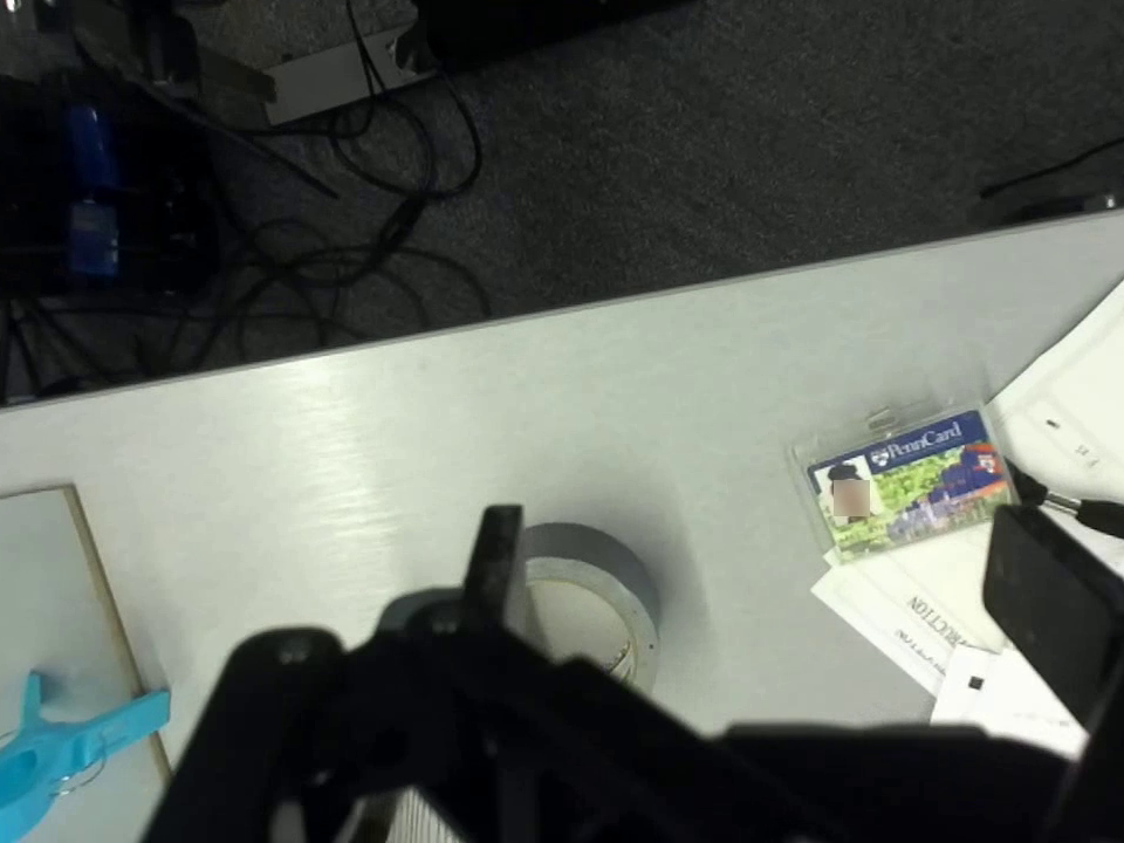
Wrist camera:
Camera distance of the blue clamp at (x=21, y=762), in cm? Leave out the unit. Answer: 41.3
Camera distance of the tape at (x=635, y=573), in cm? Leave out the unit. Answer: 43.0
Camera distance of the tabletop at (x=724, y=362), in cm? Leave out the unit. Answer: 42.2
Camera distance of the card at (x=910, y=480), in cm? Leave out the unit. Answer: 41.5
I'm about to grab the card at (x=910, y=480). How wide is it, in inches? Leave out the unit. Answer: 2.2
